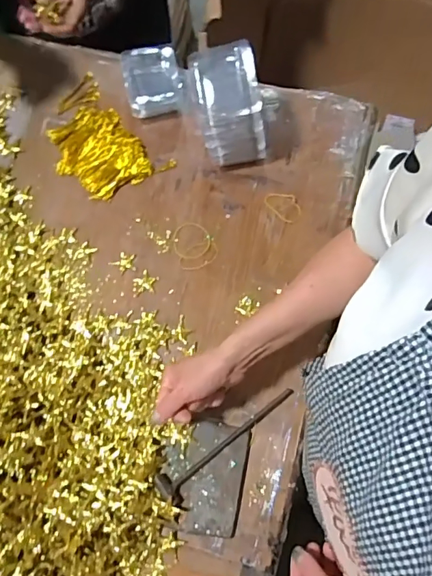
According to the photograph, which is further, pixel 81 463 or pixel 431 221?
pixel 81 463

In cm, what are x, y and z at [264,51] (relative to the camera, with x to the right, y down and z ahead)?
(13.4, -65.6, 134.7)

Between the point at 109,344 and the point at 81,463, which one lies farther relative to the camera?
the point at 109,344

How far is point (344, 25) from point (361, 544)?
1321mm

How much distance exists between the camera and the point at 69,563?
1.726 ft

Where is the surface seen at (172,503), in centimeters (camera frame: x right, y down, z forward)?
(-5.2, 25.9, 56.7)

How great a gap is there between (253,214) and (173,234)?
12.0 centimetres

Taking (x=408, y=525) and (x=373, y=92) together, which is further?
(x=373, y=92)

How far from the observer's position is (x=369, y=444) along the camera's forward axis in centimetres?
26.5

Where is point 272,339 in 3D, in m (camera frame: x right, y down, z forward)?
(0.060, 0.055, 0.506)

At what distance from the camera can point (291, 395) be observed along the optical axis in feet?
2.026

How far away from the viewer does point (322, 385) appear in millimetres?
298

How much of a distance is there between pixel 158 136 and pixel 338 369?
1.871ft

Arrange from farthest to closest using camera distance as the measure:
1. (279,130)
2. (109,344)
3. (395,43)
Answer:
(395,43) > (279,130) > (109,344)

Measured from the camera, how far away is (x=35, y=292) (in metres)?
0.667

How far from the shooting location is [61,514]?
0.529 metres

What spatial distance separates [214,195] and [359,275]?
0.313 meters

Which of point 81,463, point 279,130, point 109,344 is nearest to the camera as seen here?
point 81,463

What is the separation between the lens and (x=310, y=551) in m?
0.533

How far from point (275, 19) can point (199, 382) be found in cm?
108.7

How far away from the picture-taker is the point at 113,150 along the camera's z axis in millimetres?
723

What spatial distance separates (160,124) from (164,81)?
71mm

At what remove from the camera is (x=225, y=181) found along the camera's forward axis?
71.5cm
